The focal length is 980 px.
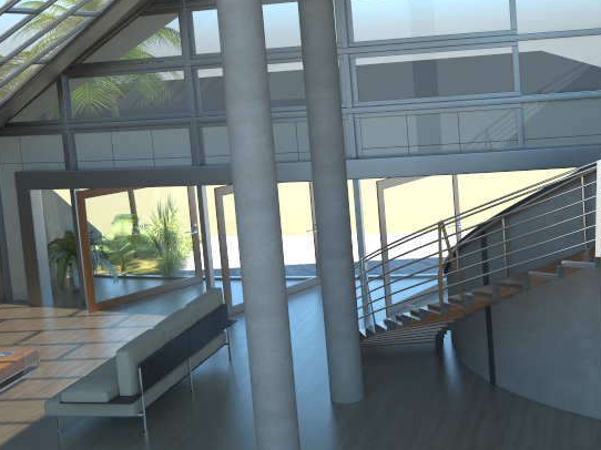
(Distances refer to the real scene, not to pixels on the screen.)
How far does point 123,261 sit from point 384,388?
6660mm

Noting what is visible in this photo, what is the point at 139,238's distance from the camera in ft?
55.0

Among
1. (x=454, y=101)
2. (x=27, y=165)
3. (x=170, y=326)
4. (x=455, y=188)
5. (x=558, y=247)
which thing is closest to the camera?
(x=558, y=247)

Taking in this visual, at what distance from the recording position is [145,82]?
15559mm

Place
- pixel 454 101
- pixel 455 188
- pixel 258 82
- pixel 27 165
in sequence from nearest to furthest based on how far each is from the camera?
1. pixel 258 82
2. pixel 454 101
3. pixel 455 188
4. pixel 27 165

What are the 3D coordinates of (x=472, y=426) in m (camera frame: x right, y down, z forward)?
(1.73, 2.01, 9.92)

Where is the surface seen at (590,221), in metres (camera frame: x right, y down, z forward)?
(2.81, -0.03, 9.38)

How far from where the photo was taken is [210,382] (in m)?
12.1

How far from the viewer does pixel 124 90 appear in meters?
15.8

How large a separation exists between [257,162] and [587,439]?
4.13 meters

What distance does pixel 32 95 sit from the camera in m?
16.1

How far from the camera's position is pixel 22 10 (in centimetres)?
1241

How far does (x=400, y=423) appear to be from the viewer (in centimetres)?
1019

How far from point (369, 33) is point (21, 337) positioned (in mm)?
6838

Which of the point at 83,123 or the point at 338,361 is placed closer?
the point at 338,361

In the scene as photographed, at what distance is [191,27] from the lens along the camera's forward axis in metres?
15.1

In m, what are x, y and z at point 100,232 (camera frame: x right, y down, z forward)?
(-3.22, 0.10, 16.23)

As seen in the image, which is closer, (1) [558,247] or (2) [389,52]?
(1) [558,247]

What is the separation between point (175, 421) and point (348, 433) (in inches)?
79.5

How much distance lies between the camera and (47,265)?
17014 millimetres

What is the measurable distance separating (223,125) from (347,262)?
201 inches

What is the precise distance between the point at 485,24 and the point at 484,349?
16.4ft

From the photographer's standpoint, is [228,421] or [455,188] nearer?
[228,421]
